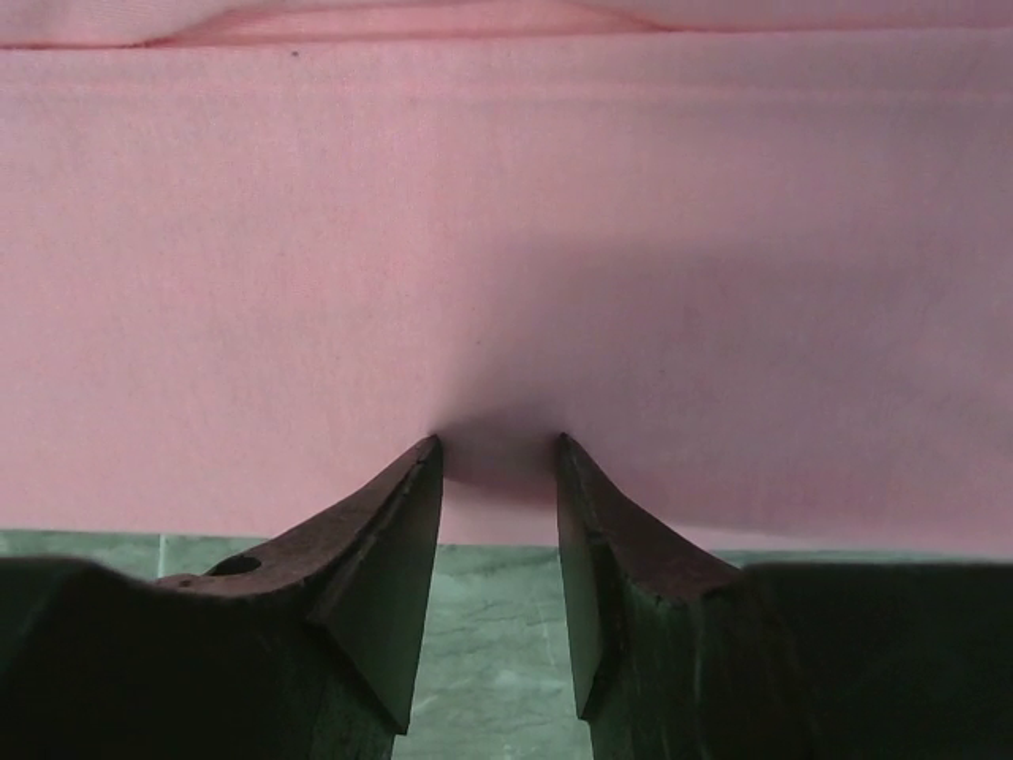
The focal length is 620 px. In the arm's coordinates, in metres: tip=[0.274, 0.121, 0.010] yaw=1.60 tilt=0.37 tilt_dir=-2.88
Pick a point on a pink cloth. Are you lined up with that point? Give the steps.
Pink cloth: at (708, 254)
Going straight down, the gripper lands at: (497, 452)
Offset right in the image ≈ 0.042 m
Offset up in the image ≈ 0.050 m
Image right, in the arm's axes = (cos(yaw), sin(yaw)) = (cos(1.60), sin(1.60)) = (-0.029, 1.000)
Image up, in the arm's axes = (-sin(yaw), cos(yaw)) = (-1.000, -0.029)
Move = offset right · image right + offset up · image up = 0.042 · (-0.029, 1.000) + 0.050 · (-1.000, -0.029) = (-0.051, 0.041) m
Target = tip + move = (0.274, 0.121) + (-0.051, 0.041) = (0.223, 0.162) m
Distance to move = √((-0.051)² + 0.041²) = 0.065 m
Lined up (within 0.02 m)? 0.065 ≥ 0.02, so no
